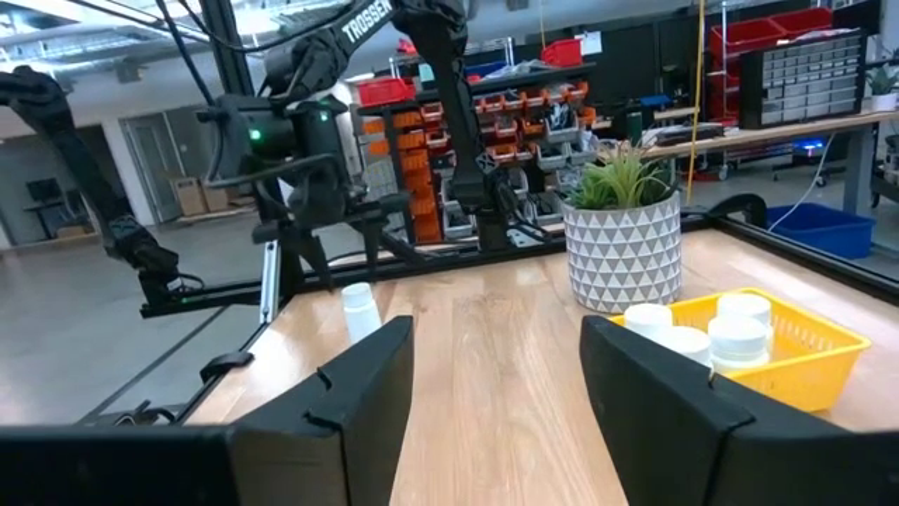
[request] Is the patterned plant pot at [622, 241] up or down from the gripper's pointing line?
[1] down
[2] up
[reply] 1
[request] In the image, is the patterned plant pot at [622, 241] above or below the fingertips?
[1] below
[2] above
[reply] 2
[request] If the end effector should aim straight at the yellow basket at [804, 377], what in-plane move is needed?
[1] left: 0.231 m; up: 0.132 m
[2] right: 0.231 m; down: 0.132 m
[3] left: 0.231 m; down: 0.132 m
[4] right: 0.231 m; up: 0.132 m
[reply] 2
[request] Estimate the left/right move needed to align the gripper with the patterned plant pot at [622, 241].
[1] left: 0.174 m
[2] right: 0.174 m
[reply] 2
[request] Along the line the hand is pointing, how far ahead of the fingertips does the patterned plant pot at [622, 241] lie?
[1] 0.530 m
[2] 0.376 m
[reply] 2
